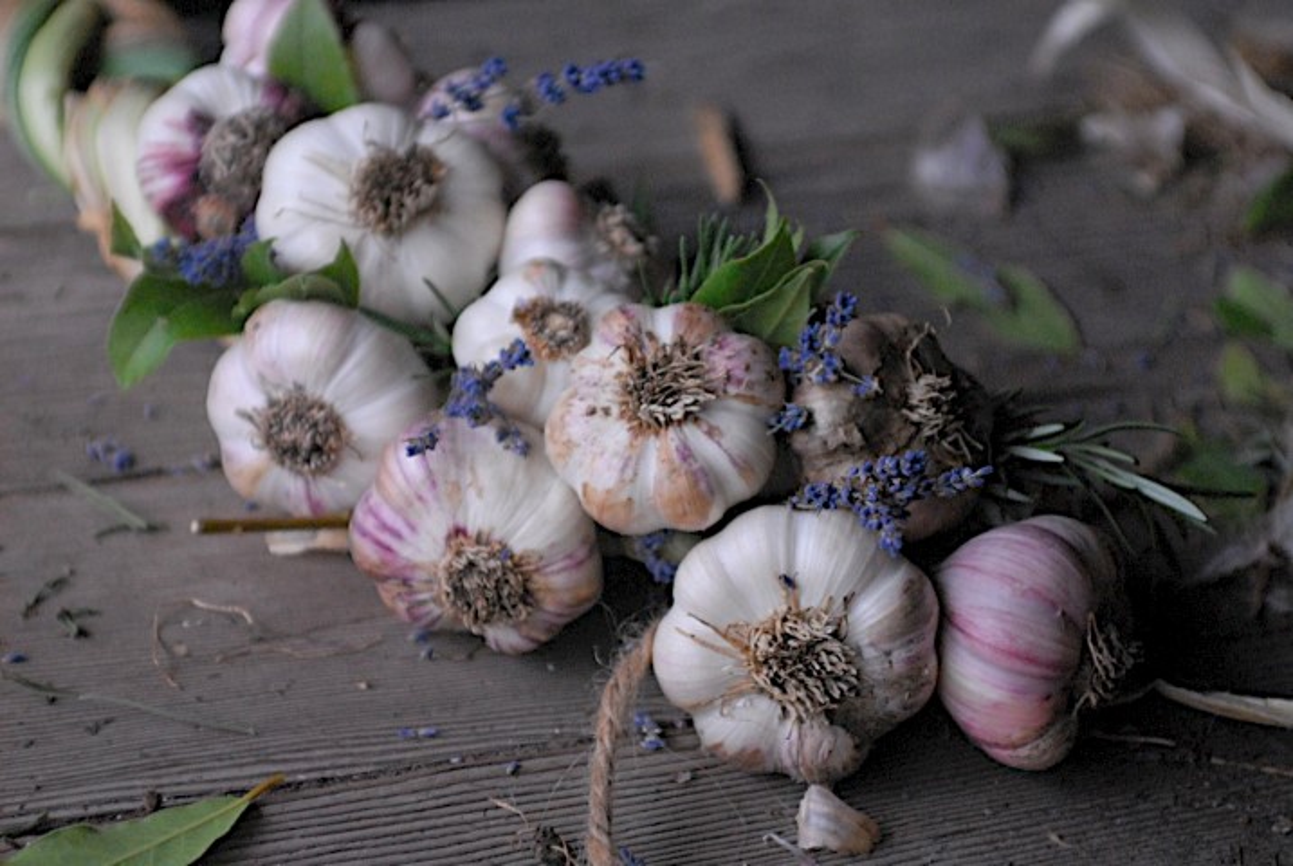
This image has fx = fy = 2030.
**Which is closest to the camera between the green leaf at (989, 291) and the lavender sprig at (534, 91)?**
The lavender sprig.

